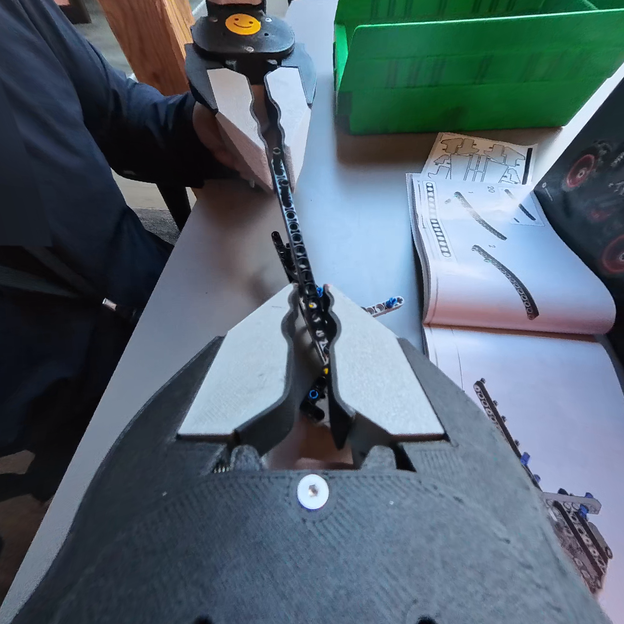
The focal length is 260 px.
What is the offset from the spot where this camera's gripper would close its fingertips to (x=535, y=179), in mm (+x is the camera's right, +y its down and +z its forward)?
(243, -129, 131)

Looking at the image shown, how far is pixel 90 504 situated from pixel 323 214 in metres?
0.272

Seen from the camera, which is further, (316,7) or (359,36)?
(316,7)

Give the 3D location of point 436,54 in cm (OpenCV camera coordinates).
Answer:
(12.3, -25.4, 25.8)

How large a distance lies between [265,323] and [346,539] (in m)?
0.072

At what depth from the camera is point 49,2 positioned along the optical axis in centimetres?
23.5

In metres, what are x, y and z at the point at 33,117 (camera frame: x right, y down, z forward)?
(-0.224, -0.157, 0.211)

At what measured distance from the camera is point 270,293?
0.772 feet

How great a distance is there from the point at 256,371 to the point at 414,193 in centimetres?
27.3

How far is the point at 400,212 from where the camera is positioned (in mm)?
273

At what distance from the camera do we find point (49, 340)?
0.232 m

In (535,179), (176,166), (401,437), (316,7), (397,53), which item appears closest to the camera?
(401,437)

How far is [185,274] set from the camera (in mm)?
249

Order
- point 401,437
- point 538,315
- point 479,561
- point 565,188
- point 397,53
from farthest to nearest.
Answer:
point 397,53, point 565,188, point 538,315, point 401,437, point 479,561

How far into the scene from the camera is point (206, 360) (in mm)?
85

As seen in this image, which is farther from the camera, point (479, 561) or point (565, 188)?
point (565, 188)

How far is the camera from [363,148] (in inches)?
12.85

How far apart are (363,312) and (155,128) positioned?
345 mm

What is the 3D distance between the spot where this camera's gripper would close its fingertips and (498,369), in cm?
15.1

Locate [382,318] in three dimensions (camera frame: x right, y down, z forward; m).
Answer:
(0.059, 0.006, 0.218)

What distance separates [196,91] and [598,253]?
321 millimetres

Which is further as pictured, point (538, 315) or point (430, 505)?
point (538, 315)

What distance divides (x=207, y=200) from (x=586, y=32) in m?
0.398

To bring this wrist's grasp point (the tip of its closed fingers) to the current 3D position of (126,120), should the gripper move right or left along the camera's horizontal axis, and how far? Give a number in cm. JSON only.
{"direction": "left", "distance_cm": 21.4}

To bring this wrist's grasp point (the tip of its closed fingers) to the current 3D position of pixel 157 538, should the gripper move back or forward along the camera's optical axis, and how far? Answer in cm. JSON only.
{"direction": "back", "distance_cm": 10.9}

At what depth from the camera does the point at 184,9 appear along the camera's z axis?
2.470 ft

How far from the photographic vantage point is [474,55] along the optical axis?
258 millimetres
